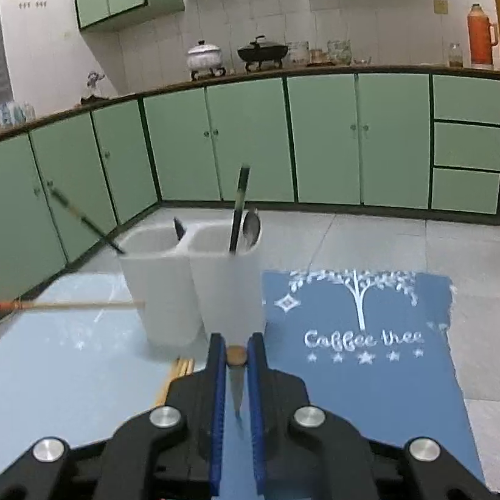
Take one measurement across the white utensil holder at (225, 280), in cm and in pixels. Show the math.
Actual span ≈ 13.3 cm
Edge pixels: (222, 222), (226, 344)
Span in the image = √((226 − 222)² + (344 − 222)²) = 122 px
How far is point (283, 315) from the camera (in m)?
0.446
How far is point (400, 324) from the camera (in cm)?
39.4
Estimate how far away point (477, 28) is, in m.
1.287
